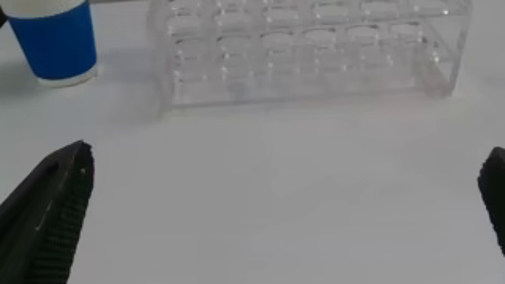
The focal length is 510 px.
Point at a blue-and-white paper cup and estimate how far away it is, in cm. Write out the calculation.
Location: (46, 10)
Endpoints: (18, 39), (89, 3)
Span in the image = √((89 − 18)² + (39 − 3)²) = 80 px
True span ≈ 6.6 cm
Depth = focal length × true span / span in the image = 510 × 6.6 / 80 = 42.1 cm
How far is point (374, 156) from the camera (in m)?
0.357
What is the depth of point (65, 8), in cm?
41.1
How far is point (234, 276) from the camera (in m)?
0.284
